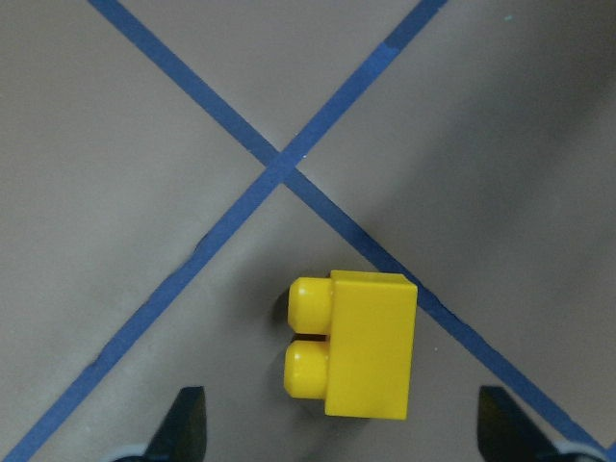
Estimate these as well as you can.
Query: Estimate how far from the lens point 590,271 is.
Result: 0.235m.
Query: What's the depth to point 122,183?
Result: 0.224m.
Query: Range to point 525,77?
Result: 0.227m.
